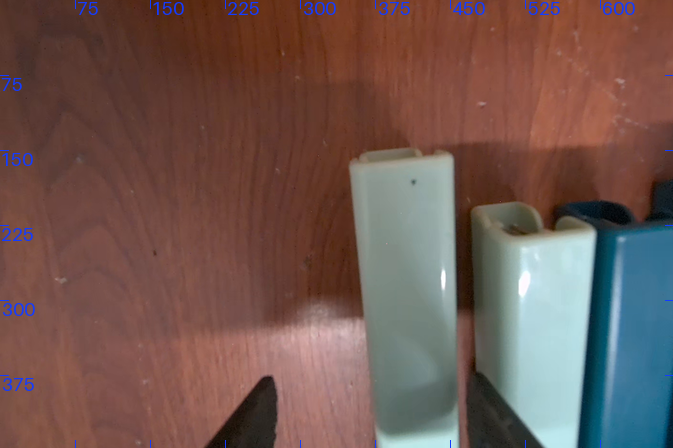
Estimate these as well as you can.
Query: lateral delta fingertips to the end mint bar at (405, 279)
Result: right by 0.8cm
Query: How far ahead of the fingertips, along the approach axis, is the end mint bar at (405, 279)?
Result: 0.7cm
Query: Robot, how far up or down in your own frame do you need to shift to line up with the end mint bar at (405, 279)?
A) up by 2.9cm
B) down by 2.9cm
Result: A) up by 2.9cm
